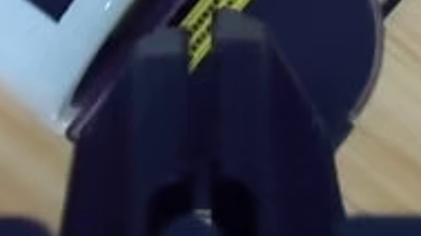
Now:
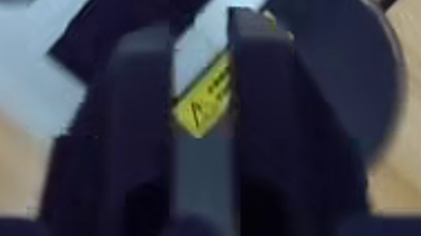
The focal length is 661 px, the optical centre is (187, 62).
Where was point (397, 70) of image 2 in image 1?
[371, 7]
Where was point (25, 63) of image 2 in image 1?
out of view
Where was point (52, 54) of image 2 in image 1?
out of view
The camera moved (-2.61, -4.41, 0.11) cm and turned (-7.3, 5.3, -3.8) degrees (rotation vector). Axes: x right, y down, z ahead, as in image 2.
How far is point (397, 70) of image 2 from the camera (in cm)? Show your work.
In image 1: (371, 7)
Lens distortion: small
Without the rotation = (371, 7) rotated by (7.3, -5.3, 3.8) degrees = (315, -67)
Shift in y = -67 - 70 = -137 px
Pixels from centre = -67 - 62 = -129 px
Depth = (focal length * move down - pixels from centre * move ahead) / shift = (661 * (-4.41) - (-129) * 0.11) / (-137) = (-2915.01 - (-14.19)) / (-137) = -2900.82 / (-137) = 21.2 cm
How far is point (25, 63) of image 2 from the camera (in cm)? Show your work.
In image 1: out of view, so can't triangulate
Depth by eye: about 15.4 cm
